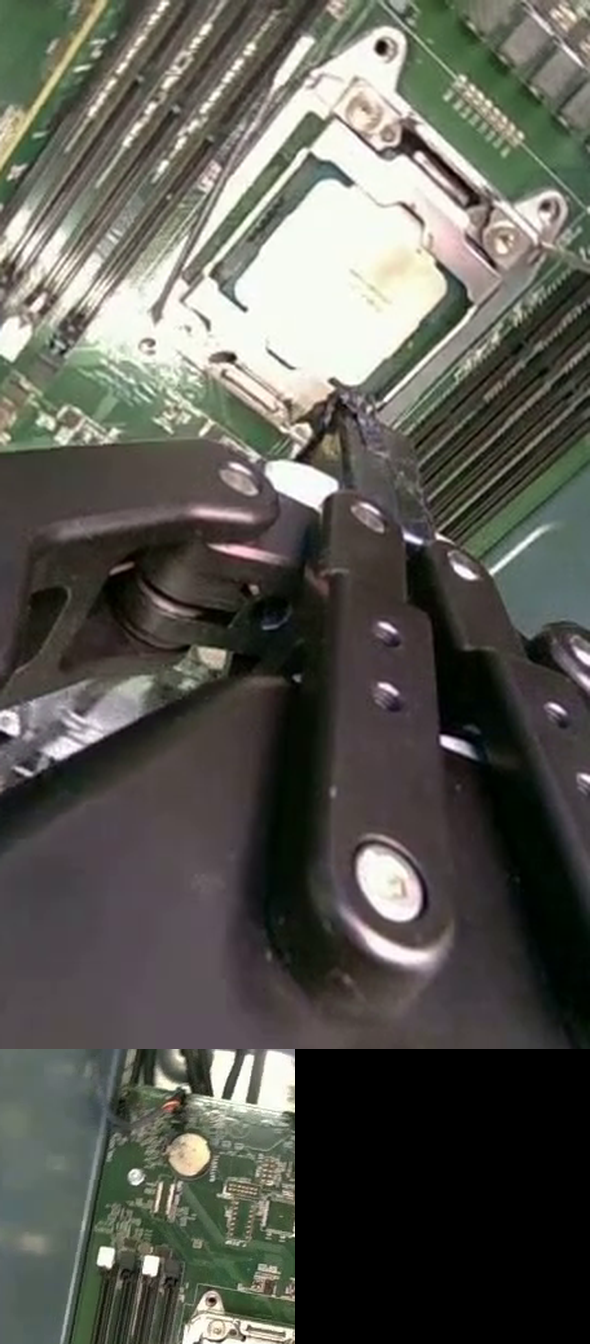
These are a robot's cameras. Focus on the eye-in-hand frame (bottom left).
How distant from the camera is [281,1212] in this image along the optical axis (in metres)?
0.243

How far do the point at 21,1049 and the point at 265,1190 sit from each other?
0.131 metres

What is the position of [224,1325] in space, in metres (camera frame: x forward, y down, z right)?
(0.235, 0.060, 0.036)

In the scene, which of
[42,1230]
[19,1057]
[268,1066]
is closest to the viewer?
[19,1057]

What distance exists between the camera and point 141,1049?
0.277m

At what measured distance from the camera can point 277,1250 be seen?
9.48 inches

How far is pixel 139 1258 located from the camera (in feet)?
0.816

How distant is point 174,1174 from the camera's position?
0.828 ft

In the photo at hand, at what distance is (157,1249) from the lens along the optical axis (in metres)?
0.250

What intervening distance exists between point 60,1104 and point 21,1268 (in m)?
0.061

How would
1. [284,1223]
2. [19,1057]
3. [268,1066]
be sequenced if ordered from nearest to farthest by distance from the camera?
[19,1057]
[284,1223]
[268,1066]

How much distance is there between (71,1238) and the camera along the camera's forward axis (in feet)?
0.778

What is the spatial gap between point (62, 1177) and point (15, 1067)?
0.062 metres

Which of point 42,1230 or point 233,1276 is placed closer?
point 42,1230

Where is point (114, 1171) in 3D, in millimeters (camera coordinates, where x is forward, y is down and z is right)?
(257, -12, -15)

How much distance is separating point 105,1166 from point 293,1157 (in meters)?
0.091

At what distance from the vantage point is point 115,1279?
24.8 centimetres

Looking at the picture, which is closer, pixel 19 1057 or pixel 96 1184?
pixel 19 1057

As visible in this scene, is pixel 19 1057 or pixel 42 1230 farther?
pixel 42 1230

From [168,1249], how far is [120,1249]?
0.076ft

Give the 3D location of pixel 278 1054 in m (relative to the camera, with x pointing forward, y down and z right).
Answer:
(0.266, -0.073, 0.068)

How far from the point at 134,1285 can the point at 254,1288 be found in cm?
5.8

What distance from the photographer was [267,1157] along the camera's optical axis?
0.247 meters
